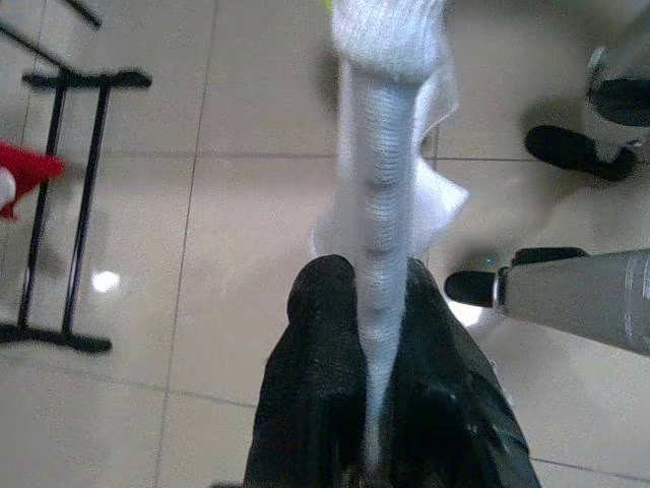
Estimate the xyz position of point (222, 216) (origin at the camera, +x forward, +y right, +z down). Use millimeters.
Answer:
(917, -231, -69)

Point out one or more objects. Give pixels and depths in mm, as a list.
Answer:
- white cloth (382, 202): 57 mm

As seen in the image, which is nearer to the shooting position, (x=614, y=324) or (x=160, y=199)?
(x=614, y=324)

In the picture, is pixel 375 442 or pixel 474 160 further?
pixel 474 160

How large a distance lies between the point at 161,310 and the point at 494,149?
782mm

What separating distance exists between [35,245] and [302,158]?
71.8 cm

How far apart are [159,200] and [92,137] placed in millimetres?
257

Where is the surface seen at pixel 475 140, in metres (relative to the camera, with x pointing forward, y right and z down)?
(0.806, 0.292, -0.208)

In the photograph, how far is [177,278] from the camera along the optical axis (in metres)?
0.929

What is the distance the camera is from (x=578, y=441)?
72.1 cm

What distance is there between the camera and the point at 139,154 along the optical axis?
985 mm

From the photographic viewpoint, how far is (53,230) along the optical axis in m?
1.033

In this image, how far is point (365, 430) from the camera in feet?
0.205

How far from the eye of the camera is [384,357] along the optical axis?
0.062 m

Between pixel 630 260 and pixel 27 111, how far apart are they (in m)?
1.333

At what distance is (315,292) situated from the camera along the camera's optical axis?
0.072m

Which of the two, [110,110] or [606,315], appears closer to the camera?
[606,315]

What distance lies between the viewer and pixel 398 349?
2.45 inches
